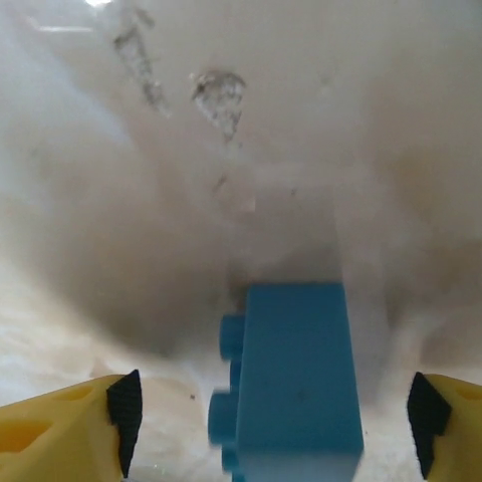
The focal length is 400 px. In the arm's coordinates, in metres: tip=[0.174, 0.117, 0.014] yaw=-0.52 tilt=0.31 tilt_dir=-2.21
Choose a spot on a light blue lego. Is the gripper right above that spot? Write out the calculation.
Light blue lego: pixel (295, 378)
Going straight down, the gripper lands at: (275, 359)
Gap right in the picture ~ 0.003 m
Gap up in the picture ~ 0.028 m (as if seen from straight overhead; perspective puts the point's pixel below the landing spot)
Picture right, in the arm's axes = (cos(yaw), sin(yaw)) = (cos(-0.52), sin(-0.52)) = (0.868, -0.497)
Picture up, in the arm's axes = (-sin(yaw), cos(yaw)) = (0.497, 0.868)
Move = gap right * picture right + gap up * picture up = 0.003 * (0.868, -0.497) + 0.028 * (0.497, 0.868) = (0.017, 0.023) m
Target = tip + move = (0.174, 0.117) + (0.017, 0.023) = (0.191, 0.140) m
Distance to move = sqrt(0.017**2 + 0.023**2) = 0.029 m
Lined up (within 0.02 m)? 0.029 >= 0.02, so no
